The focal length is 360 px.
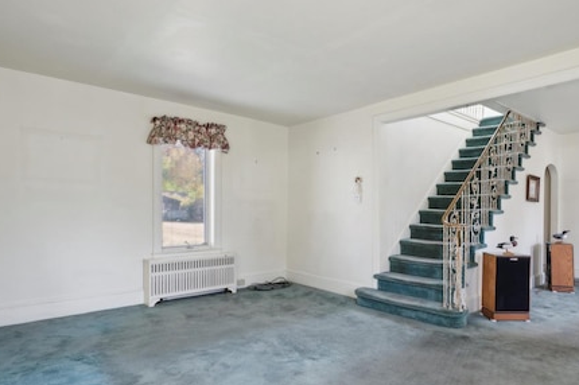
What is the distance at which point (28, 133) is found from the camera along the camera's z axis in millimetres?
4438

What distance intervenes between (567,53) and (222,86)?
362cm

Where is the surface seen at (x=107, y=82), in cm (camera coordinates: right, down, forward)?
(-213, -129, 465)

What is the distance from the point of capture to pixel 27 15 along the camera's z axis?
3.08 meters

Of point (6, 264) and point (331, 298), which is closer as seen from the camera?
point (6, 264)

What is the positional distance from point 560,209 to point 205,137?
695 cm

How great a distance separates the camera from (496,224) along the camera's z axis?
4.84 meters

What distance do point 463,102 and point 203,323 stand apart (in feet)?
12.8

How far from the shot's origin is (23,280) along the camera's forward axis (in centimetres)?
433

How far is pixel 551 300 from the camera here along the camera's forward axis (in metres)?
4.88

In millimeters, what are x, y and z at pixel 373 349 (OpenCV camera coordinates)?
(803, 1475, 3292)

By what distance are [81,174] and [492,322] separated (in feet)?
17.1

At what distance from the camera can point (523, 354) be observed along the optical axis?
3.04 m

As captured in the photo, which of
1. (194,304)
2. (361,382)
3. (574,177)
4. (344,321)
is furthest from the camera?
(574,177)

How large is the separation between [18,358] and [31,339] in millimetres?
490

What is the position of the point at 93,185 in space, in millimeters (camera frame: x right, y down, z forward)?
(-2378, -78, 4791)

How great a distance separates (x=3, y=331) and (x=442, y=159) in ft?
20.9

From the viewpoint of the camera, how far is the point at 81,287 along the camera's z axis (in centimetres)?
464

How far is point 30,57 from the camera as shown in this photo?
13.0 ft

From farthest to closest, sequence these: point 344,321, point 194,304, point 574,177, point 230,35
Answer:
point 574,177, point 194,304, point 344,321, point 230,35

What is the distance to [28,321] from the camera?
14.1 feet

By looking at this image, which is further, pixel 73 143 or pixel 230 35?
pixel 73 143

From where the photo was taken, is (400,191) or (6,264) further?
(400,191)
